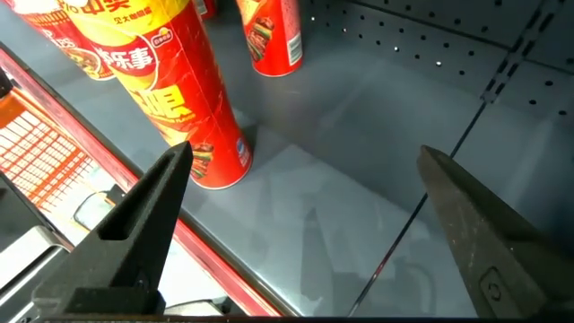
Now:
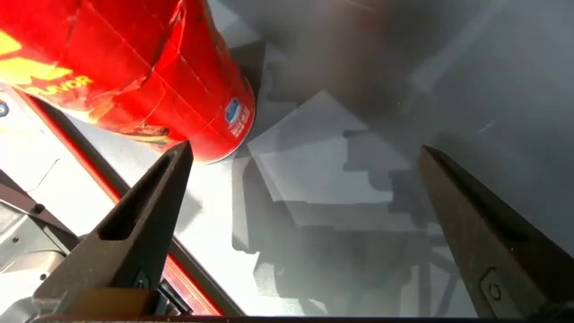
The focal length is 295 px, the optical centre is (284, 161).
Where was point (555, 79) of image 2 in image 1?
[398, 110]
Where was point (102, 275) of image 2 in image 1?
on the gripper
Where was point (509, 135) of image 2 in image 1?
[378, 139]
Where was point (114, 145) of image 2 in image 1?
hidden
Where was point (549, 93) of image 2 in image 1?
[396, 117]
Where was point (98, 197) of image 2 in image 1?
hidden
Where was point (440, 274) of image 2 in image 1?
[348, 216]
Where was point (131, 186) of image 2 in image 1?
hidden
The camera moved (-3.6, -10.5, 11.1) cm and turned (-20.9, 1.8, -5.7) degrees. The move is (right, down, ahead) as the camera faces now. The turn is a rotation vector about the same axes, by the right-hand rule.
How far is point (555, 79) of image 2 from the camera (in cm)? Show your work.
Same point in image 1: (398, 110)
Lens distortion: small
Without the rotation = (398, 110) rotated by (20.9, -1.8, 5.7) degrees = (413, 1)
Parallax in x = 413 - 555 = -142 px
Pixels from centre = 413 - 284 = 129 px
Depth = (focal length * move right - pixels from centre * move ahead) / parallax = (295 * (-3.6) - 129 * 11.1) / (-142) = (-1062 - 1431.9) / (-142) = -2493.9 / (-142) = 17.6 cm
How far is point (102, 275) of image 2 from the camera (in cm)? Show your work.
Same point in image 1: it moves with the camera, so can't triangulate
Depth ~ 6.5 cm
